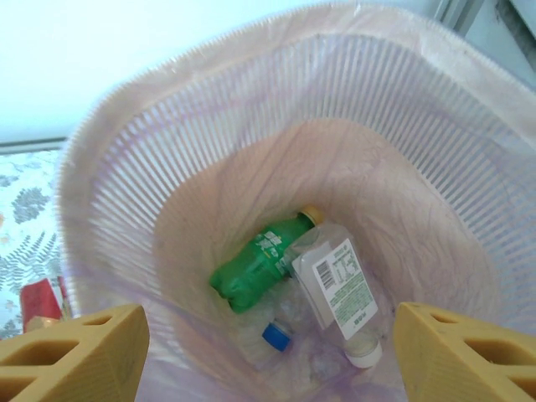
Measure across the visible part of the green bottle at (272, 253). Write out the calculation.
Physical size ≈ 16.1 cm
Endpoints: (223, 297), (321, 212)
Size in pixels = √((321 - 223)² + (297 - 212)²) = 130 px
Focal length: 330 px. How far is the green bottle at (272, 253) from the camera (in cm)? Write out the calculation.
Depth = focal length · physical size / size in pixels = 330 · 16.1 / 130 = 40.9 cm
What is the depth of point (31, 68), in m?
0.48
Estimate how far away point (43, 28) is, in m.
0.43
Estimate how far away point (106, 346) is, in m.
0.07
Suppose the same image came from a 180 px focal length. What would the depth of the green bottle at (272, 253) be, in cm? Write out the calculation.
Depth = focal length · physical size / size in pixels = 180 · 16.1 / 130 = 22.3 cm
